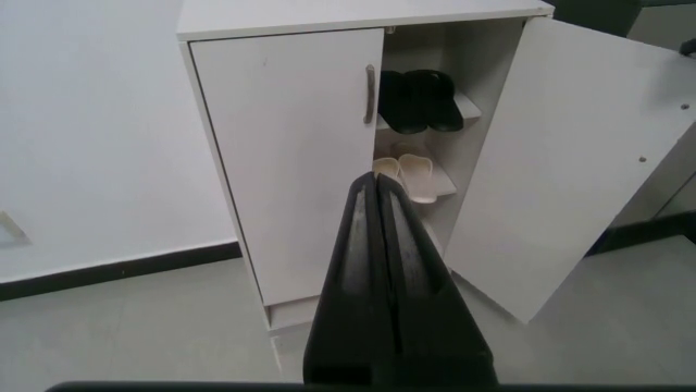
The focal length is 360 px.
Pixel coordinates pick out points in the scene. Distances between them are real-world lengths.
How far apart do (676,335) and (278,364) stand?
1.240 metres

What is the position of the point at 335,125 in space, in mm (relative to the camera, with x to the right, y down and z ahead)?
(-18, -125, 603)

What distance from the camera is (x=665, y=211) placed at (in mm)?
1213

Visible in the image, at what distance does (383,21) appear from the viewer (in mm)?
500

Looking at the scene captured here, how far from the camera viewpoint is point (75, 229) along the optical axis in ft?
3.262

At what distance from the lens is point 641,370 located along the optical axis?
3.395 ft

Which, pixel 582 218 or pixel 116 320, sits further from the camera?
pixel 116 320

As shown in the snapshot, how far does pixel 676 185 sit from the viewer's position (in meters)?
1.108

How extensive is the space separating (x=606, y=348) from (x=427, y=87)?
0.974 metres

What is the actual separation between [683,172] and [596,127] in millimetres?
756

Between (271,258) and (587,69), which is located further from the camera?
(271,258)

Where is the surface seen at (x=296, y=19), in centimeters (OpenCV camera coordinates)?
(-6.7, -24.3, 47.8)

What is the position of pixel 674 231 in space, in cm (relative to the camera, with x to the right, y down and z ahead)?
(125.5, 12.0, 134.5)

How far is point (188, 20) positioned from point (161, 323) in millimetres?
915

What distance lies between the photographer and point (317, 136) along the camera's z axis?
0.606m

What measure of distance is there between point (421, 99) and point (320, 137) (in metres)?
0.285

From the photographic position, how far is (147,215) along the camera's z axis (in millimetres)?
1021

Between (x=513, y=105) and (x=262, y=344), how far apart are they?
89.5 centimetres

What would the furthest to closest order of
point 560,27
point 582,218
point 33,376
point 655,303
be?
point 655,303 → point 33,376 → point 582,218 → point 560,27

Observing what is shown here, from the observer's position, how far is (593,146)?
2.024 feet

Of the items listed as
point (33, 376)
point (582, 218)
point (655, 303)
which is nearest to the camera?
point (582, 218)

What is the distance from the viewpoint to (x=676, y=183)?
43.19 inches

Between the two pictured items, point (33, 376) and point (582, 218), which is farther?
point (33, 376)
